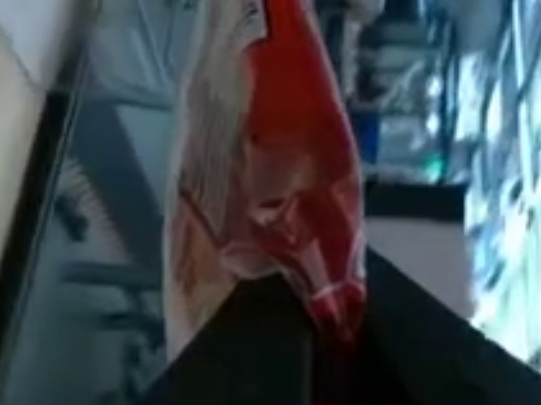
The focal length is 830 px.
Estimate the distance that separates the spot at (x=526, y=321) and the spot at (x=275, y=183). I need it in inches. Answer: 198
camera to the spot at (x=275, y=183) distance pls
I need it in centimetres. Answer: 10
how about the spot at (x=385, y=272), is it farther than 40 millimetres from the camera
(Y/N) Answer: Y
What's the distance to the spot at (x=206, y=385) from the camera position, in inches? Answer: 3
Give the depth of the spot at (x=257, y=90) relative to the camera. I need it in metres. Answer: 0.10
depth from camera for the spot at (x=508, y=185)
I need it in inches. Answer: 190
